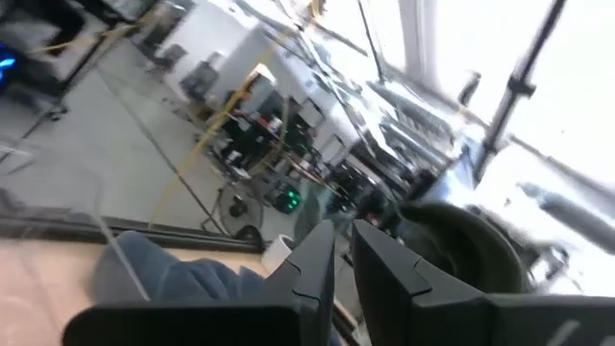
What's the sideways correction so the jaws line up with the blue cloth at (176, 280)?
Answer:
Left: 174 millimeters
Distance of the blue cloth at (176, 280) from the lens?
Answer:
376 millimeters
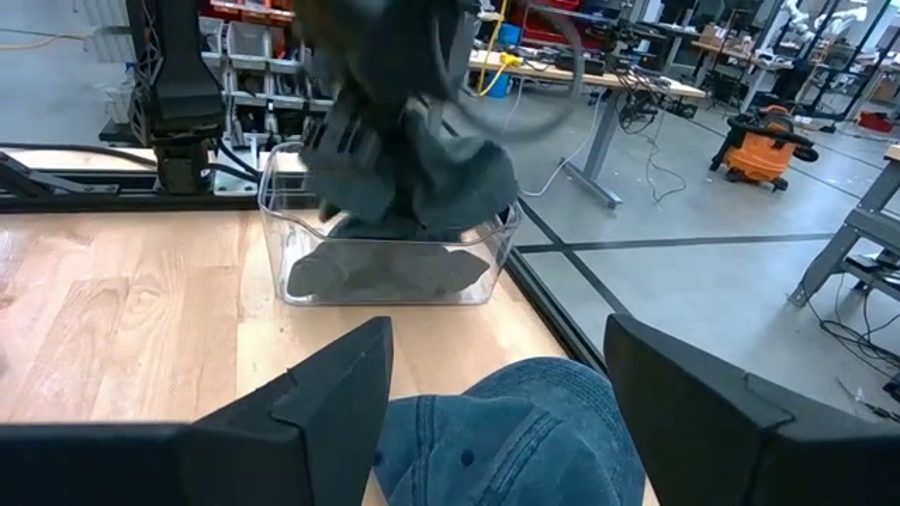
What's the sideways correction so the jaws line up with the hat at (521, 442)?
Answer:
Right: 33 millimeters
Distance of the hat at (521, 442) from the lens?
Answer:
285 millimeters
